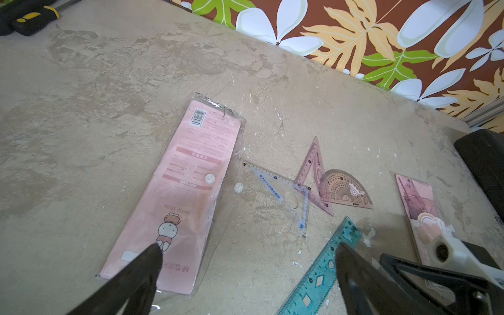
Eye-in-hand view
Question: Are my fingertips within 11 centimeters of the protractor?
A) Yes
B) No
Answer: B) No

Question: How far past the fingertips, in the pointing direction, is the barcode?
A) 9.3 centimeters
B) 18.6 centimeters
Answer: B) 18.6 centimeters

Question: how far do the fingers have to go forward to get to the teal ruler at (x=305, y=301)
A) 2.1 centimeters
B) 4.2 centimeters
Answer: B) 4.2 centimeters

Question: Quick one: lateral offset from the jaws to the teal ruler at (x=305, y=301)?
A) left by 6.0 centimeters
B) right by 6.0 centimeters
Answer: B) right by 6.0 centimeters

Question: how far left right up down to get on the barcode
A) left by 7.4 centimeters, up by 2.0 centimeters
B) left by 7.4 centimeters, down by 2.0 centimeters
C) right by 7.4 centimeters, up by 2.0 centimeters
D) right by 7.4 centimeters, down by 2.0 centimeters
Answer: A) left by 7.4 centimeters, up by 2.0 centimeters

Question: Relative to the claw's center line in the wrist camera, how far up or down is the teal ruler at (x=305, y=301)?
A) down by 13.1 centimeters
B) up by 13.1 centimeters
Answer: A) down by 13.1 centimeters

